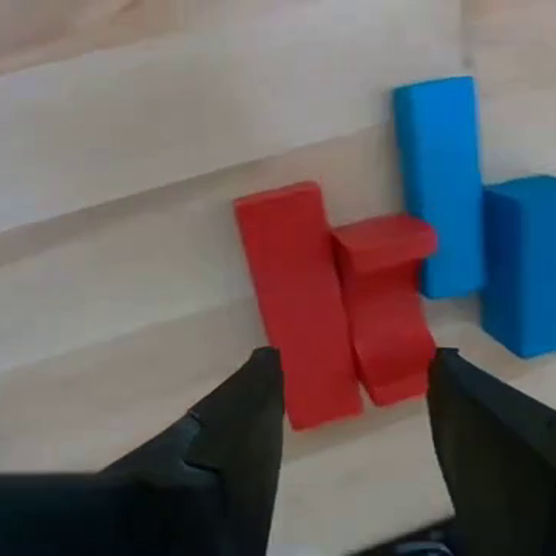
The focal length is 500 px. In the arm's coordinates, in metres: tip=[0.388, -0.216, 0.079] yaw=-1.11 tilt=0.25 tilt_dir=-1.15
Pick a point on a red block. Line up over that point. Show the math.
Red block: at (284, 230)
Where the gripper would land: (292, 271)
Gap right in the picture ≈ -0.002 m
Gap up in the picture ≈ 0.014 m
Picture right, in the arm's axes = (cos(yaw), sin(yaw)) = (cos(-1.11), sin(-1.11)) = (0.445, -0.896)
Picture up, in the arm's axes = (-sin(yaw), cos(yaw)) = (0.896, 0.445)
Move = gap right × picture right + gap up × picture up = -0.002 × (0.445, -0.896) + 0.014 × (0.896, 0.445) = (0.012, 0.008) m
Goal = tip + move = (0.388, -0.216) + (0.012, 0.008) = (0.400, -0.208) m
Length of the move = √(0.012² + 0.008²) = 0.014 m
Lined up before moving (within 0.02 m)? 0.014 < 0.02, so yes
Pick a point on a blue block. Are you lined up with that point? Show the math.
Blue block: at (433, 102)
Where the gripper would land: (292, 271)
Gap right in the picture ≈ 0.047 m
Gap up in the picture ≈ 0.055 m
Picture right, in the arm's axes = (cos(yaw), sin(yaw)) = (cos(-1.11), sin(-1.11)) = (0.445, -0.896)
Picture up, in the arm's axes = (-sin(yaw), cos(yaw)) = (0.896, 0.445)
Move = gap right × picture right + gap up × picture up = 0.047 × (0.445, -0.896) + 0.055 × (0.896, 0.445) = (0.070, -0.018) m
Goal = tip + move = (0.388, -0.216) + (0.070, -0.018) = (0.458, -0.234) m
Length of the move = √(0.070² + (-0.018)²) = 0.072 m
Lined up (within 0.02 m)? 0.072 ≥ 0.02, so no
